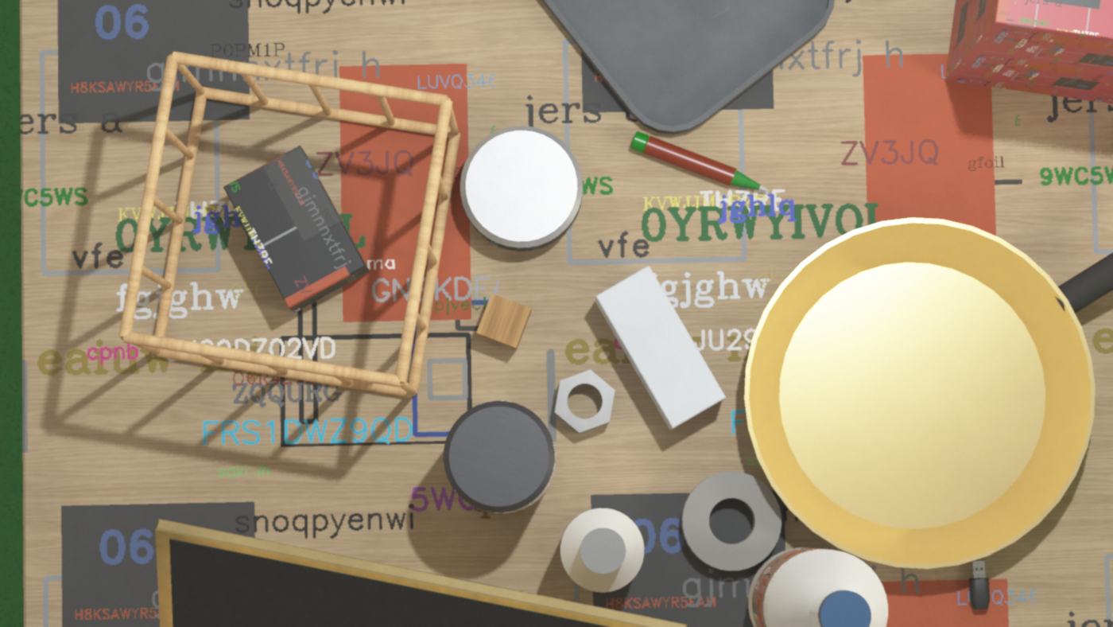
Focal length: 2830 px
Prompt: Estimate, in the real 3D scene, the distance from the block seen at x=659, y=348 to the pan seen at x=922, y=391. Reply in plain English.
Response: Between the block seen at x=659, y=348 and the pan seen at x=922, y=391, the distance is 0.19 m.

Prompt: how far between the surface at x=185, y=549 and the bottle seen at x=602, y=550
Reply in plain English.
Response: Going straight from the surface at x=185, y=549 to the bottle seen at x=602, y=550 covers 0.27 m.

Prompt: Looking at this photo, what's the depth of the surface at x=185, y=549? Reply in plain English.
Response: The distance between the lens and the surface at x=185, y=549 is 1.80 m.

